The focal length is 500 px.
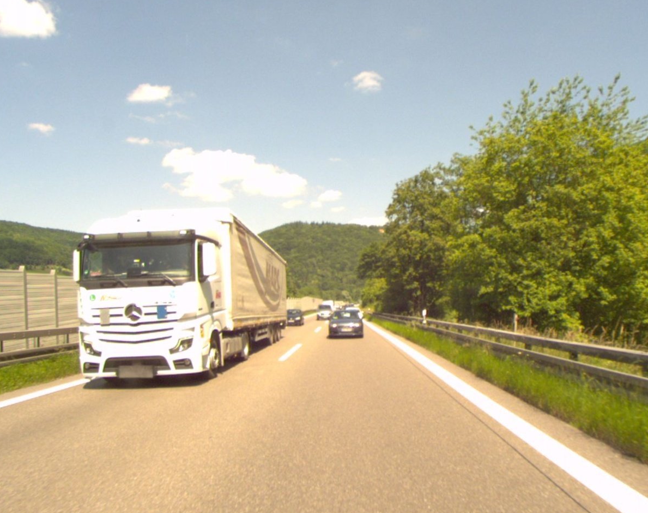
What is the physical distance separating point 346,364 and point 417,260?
32210mm

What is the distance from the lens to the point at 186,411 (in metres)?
8.10

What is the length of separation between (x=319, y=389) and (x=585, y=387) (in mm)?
4970

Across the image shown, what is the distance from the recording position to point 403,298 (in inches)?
1848

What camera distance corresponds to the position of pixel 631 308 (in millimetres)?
20068

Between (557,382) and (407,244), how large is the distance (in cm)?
3839

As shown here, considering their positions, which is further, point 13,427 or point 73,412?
point 73,412

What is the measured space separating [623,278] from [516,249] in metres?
4.36

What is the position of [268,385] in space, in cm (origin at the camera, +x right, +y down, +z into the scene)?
(-117, 281, 1055)

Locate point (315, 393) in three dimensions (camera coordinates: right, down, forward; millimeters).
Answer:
(-125, 2658, 9382)

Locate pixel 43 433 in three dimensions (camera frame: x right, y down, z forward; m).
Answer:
(-3.94, 2.51, 6.96)

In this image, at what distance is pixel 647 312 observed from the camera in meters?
19.1

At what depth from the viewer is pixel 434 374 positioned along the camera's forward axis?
11.5 meters

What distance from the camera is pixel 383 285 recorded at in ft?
189

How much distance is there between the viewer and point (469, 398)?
335 inches

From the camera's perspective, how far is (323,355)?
53.8ft

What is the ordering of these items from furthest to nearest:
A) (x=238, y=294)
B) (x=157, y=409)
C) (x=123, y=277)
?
(x=238, y=294) → (x=123, y=277) → (x=157, y=409)

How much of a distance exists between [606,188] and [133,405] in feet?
60.6

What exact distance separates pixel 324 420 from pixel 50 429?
13.2 feet

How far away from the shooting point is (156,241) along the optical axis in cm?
1024

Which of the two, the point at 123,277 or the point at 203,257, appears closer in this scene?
the point at 203,257

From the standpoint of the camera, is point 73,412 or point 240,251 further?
point 240,251

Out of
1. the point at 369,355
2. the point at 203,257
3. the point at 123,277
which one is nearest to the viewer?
the point at 203,257
